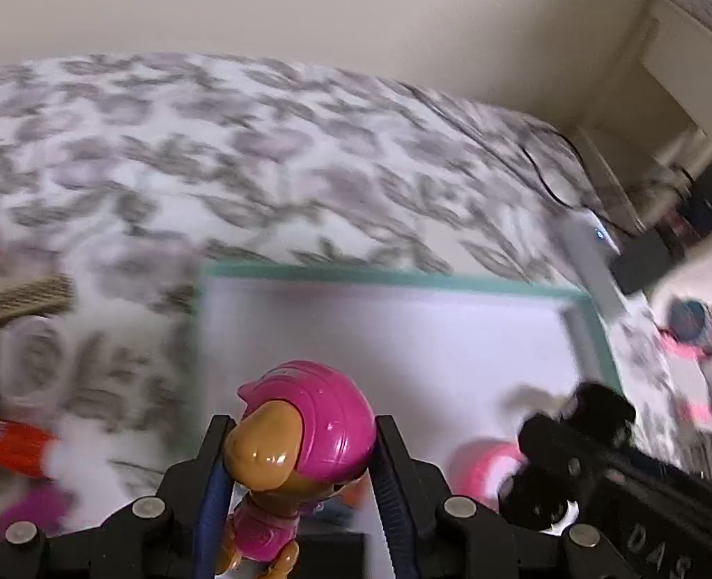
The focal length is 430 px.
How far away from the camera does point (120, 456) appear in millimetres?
185

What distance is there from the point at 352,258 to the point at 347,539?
7.27 inches

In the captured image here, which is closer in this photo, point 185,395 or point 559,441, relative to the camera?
point 559,441

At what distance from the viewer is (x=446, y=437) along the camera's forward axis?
0.799 feet

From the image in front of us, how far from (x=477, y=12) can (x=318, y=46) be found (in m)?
0.207

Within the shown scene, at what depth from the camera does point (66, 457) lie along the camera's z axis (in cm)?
17.4

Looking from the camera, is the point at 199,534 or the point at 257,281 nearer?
the point at 199,534

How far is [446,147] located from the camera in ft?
1.355

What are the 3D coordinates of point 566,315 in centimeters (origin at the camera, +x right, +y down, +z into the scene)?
(17.8, 1.9, 33.1)

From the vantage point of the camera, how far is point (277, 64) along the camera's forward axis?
421 mm

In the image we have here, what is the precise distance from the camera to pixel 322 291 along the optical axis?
0.870ft

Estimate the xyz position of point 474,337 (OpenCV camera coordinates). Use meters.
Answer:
(0.083, 0.032, 0.289)

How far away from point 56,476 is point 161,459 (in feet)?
0.197

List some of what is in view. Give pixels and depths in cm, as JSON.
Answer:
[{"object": "bed", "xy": [134, 146], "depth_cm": 30.1}, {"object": "tray", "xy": [390, 282], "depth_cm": 27.0}]

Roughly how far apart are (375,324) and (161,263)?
0.143 m

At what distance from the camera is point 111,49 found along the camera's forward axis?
37.3 cm

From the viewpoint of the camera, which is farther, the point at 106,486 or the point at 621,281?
the point at 621,281

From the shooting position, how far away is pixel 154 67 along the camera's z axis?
37.0cm
